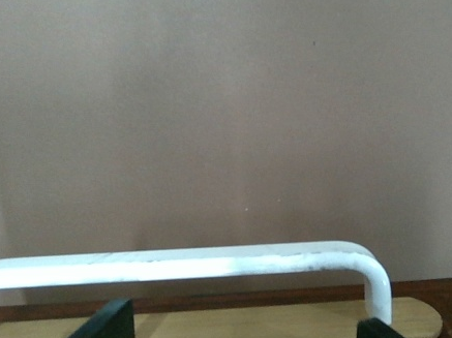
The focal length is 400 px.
Based on this wrist cam shot, is the handle at (166,268) left of where the TCP is now?
A) Yes
B) No

A

